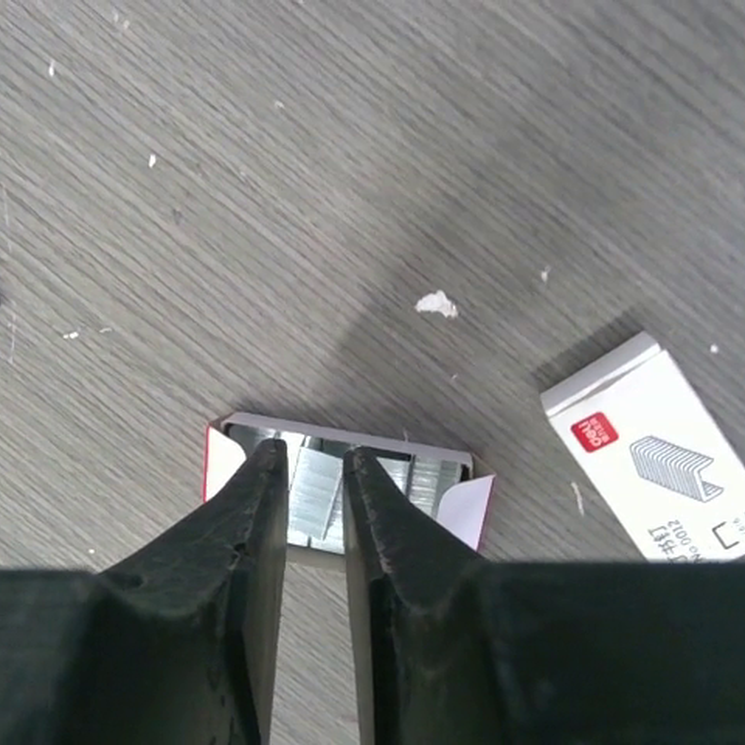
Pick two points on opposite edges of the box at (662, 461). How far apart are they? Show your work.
Physical span ~ 3.0 cm
Endpoints: (605, 500), (716, 426)
Apparent span = sqrt((716 - 605)**2 + (500 - 426)**2) = 133 px
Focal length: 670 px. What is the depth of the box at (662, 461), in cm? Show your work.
Distance from the camera = focal length * physical span / apparent span = 670 * 3.0 / 133 = 15.1 cm
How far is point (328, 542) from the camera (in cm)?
18.7
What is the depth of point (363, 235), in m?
0.171
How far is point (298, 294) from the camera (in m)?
0.178
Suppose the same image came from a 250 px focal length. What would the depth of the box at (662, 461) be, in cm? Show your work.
Distance from the camera = focal length * physical span / apparent span = 250 * 3.0 / 133 = 5.6 cm
